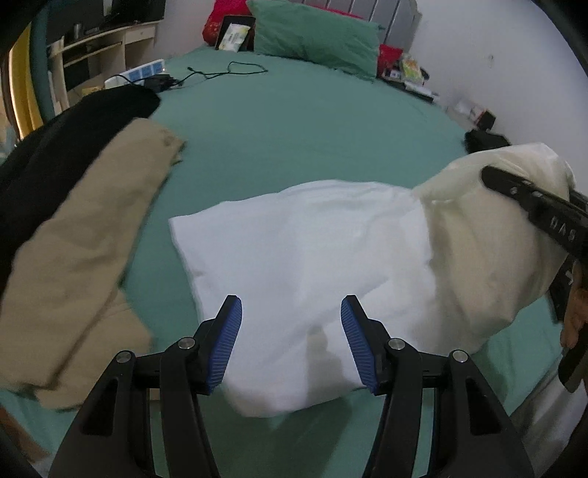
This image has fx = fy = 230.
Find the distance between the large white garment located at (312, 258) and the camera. 0.182 m
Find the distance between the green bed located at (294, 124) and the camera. 0.344 m
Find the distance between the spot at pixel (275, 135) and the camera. 0.310 m
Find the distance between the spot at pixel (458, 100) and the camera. 1.457 m
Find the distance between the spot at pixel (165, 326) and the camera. 0.136 m
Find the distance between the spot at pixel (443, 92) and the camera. 1.442 m
